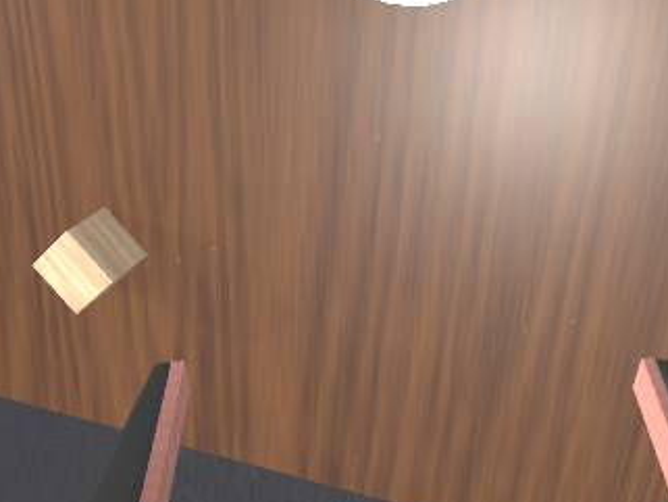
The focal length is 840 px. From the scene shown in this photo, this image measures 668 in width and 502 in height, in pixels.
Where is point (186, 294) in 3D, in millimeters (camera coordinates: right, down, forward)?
(-94, 28, 537)

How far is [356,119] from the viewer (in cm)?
45.0

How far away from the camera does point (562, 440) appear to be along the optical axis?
1.602 feet

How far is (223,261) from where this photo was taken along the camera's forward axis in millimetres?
517

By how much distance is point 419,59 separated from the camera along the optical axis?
425 mm

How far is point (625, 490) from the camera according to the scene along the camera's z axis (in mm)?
488

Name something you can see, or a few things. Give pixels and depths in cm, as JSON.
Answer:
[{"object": "cube", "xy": [88, 259], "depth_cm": 50.0}]

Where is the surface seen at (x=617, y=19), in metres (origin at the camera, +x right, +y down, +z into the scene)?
(0.131, -0.107, 0.386)

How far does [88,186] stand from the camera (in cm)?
52.8

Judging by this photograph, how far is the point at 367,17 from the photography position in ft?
1.395

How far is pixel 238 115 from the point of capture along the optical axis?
472 millimetres
